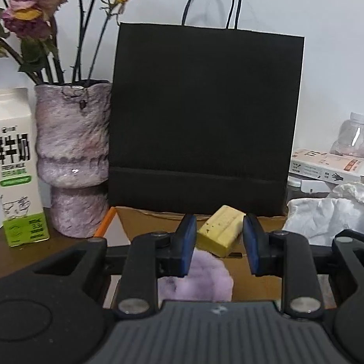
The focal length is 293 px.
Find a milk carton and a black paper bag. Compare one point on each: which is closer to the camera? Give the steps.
Milk carton: pixel (14, 166), depth: about 33.5 cm
Black paper bag: pixel (206, 119), depth: about 38.2 cm
Comparison: 33.5 < 38.2
Answer: milk carton
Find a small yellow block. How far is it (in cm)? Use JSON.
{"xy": [222, 229], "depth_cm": 13.9}
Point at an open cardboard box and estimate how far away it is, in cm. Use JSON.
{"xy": [151, 221], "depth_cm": 39.8}
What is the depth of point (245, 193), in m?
0.404
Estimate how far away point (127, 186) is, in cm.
39.4
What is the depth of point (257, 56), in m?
0.361
